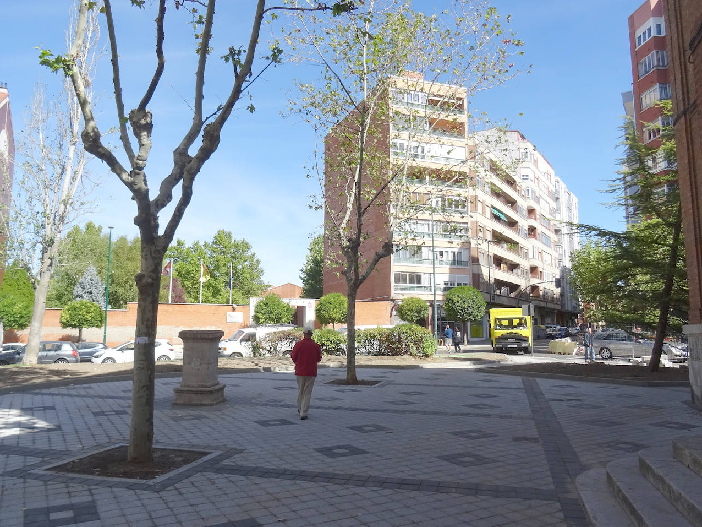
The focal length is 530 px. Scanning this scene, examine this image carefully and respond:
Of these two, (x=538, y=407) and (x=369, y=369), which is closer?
(x=538, y=407)

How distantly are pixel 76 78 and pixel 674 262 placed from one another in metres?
15.4

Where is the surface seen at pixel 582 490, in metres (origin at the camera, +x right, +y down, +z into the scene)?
(2.16, 2.11, 4.98)

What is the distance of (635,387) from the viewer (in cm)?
1428

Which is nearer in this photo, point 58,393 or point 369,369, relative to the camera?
point 58,393

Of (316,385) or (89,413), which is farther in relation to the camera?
(316,385)

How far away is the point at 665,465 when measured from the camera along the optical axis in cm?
490

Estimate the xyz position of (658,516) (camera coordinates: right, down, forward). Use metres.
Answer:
(2.24, 1.84, 3.90)

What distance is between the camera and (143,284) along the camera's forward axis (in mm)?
6127

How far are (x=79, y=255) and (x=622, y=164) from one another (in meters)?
47.3

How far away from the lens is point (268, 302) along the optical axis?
4509cm

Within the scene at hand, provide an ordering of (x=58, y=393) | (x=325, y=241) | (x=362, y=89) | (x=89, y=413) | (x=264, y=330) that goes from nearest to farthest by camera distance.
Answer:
(x=89, y=413) → (x=58, y=393) → (x=362, y=89) → (x=325, y=241) → (x=264, y=330)

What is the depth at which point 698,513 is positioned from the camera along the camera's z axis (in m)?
3.61

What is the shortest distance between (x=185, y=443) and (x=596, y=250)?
158 feet

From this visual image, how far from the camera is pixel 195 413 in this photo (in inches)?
379

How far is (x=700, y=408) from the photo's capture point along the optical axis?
32.6 feet

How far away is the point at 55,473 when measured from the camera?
18.1 feet

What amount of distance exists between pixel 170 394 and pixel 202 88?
7.87 m

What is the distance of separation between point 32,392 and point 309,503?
35.4 feet

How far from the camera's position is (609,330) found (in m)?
33.1

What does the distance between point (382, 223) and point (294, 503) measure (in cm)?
4158

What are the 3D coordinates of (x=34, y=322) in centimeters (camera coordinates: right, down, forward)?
(-1213, 228, 2006)

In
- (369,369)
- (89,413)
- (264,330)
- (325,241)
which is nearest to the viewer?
(89,413)
